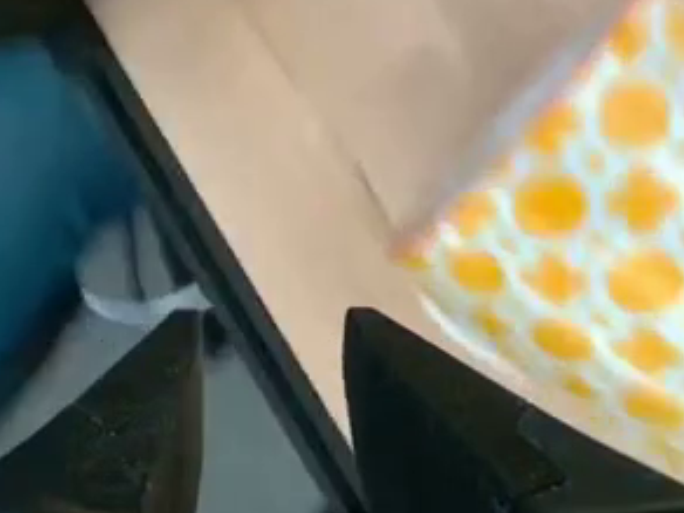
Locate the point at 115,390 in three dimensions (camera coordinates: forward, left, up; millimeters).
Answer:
(75, 23, -14)

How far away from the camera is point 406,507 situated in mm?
85

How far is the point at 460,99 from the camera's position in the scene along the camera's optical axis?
0.748 feet

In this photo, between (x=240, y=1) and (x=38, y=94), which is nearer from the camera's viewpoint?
(x=240, y=1)

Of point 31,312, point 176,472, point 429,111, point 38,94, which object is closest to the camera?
point 176,472

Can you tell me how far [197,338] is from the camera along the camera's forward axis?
93 mm

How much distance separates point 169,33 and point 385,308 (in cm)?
11.9

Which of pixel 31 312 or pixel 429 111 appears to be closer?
pixel 429 111

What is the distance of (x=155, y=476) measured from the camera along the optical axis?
0.201 feet

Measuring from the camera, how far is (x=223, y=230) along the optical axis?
0.267 meters

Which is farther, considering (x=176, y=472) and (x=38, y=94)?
(x=38, y=94)

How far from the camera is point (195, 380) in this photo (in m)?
0.084

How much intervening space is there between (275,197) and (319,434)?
0.087 m

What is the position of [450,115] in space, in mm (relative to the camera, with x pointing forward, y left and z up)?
(230, -31, 42)

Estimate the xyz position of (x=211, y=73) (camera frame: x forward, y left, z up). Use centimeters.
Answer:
(25.2, 4.5, 6.3)

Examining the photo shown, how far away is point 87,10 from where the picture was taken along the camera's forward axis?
0.261 meters

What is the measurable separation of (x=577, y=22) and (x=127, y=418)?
18.2 centimetres

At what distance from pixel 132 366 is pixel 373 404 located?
0.095ft

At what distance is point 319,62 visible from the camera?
0.783 ft

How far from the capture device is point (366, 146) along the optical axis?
24.1cm

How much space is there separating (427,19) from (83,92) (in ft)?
0.436

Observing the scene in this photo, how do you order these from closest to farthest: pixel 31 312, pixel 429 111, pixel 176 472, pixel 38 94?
1. pixel 176 472
2. pixel 429 111
3. pixel 38 94
4. pixel 31 312

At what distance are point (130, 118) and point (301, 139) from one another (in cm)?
6.8
